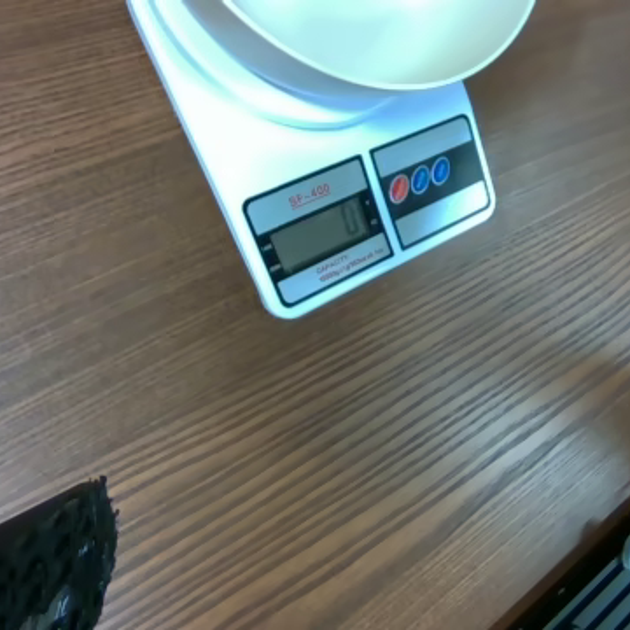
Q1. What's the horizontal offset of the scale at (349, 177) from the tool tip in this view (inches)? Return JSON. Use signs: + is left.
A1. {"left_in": 0.8}

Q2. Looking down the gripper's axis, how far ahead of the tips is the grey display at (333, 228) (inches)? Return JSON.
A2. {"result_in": 8.0}

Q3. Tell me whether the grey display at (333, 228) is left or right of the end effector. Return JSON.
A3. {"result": "left"}

